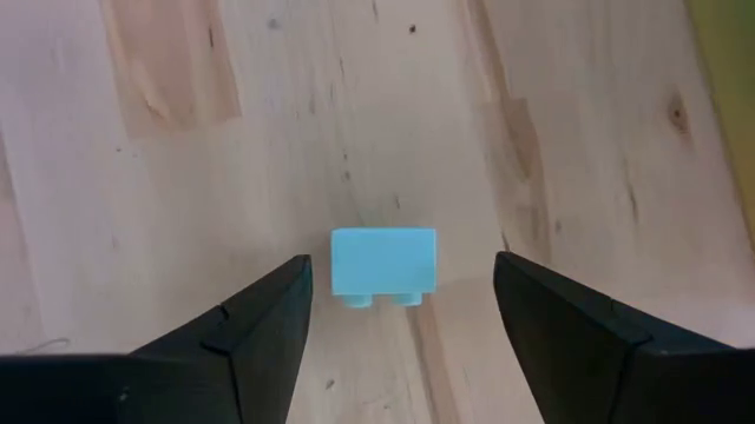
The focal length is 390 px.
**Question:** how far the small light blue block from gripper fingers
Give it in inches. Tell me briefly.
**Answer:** Right now, the small light blue block is 0.4 inches from the gripper tips.

